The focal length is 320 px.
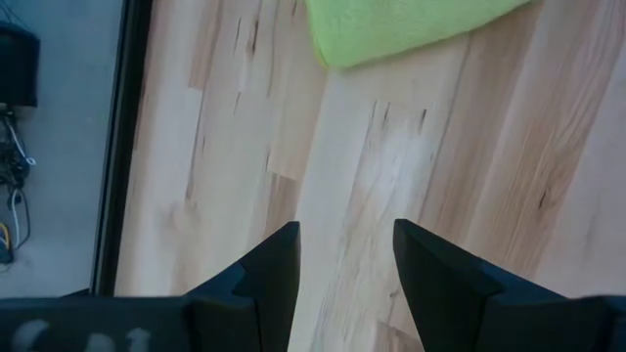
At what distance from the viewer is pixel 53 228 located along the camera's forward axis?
2094 mm

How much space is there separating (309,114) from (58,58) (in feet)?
7.97

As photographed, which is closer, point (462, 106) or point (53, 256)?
point (462, 106)

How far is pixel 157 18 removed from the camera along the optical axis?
337mm

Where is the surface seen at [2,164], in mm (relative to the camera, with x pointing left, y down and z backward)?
(2297, -108, -2300)

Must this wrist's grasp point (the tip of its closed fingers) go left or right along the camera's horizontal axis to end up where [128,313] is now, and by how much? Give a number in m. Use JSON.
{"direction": "left", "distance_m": 0.031}

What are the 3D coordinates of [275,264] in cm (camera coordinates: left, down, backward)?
(0.9, 1.9, -7.3)

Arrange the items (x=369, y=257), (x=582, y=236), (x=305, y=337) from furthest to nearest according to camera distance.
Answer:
(x=305, y=337) > (x=369, y=257) > (x=582, y=236)

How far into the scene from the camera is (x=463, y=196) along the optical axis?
21.4cm

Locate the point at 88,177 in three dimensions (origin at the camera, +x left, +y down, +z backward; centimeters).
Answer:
(136.6, -1.2, -188.3)

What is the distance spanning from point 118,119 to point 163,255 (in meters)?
0.16

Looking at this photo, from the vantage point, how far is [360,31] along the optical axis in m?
0.24

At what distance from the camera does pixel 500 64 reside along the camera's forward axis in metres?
0.20

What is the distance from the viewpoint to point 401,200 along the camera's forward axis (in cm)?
23.3

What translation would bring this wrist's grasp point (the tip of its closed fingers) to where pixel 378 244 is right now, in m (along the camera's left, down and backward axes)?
(-0.037, 0.031, -0.133)

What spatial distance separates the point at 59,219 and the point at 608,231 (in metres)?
2.65

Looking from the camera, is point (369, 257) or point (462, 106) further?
point (369, 257)

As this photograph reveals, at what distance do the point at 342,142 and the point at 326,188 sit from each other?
0.130 ft

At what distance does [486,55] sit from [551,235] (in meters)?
0.12

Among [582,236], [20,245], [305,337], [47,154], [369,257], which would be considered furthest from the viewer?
[20,245]

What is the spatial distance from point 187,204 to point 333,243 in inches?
6.58

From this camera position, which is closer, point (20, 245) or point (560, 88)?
point (560, 88)

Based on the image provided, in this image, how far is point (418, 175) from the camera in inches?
8.92

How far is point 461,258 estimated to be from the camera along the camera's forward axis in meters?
0.07

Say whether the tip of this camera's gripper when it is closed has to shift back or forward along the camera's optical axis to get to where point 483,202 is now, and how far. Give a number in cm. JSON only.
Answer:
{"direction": "forward", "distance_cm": 9.9}

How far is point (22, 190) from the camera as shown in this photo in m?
2.24

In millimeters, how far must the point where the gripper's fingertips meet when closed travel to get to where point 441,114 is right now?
147
